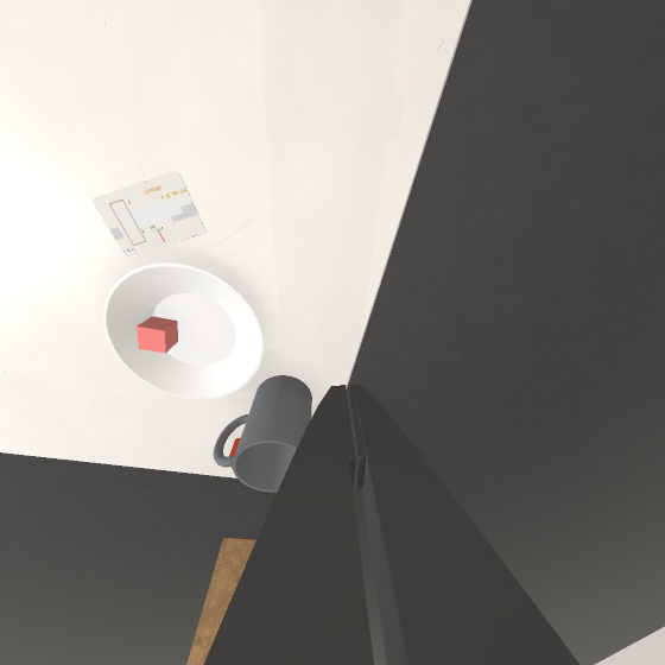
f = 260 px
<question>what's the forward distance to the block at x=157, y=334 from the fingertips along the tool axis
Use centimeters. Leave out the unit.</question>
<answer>15.9</answer>
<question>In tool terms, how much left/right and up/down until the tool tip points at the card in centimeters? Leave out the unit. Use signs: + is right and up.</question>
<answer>(-16.8, +6.4)</answer>
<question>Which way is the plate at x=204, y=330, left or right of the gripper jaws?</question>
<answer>left</answer>
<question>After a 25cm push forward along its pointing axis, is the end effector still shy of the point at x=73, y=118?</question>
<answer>No</answer>
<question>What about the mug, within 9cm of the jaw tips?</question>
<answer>No</answer>
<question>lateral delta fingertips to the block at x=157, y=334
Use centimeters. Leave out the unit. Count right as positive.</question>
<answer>-17.6</answer>
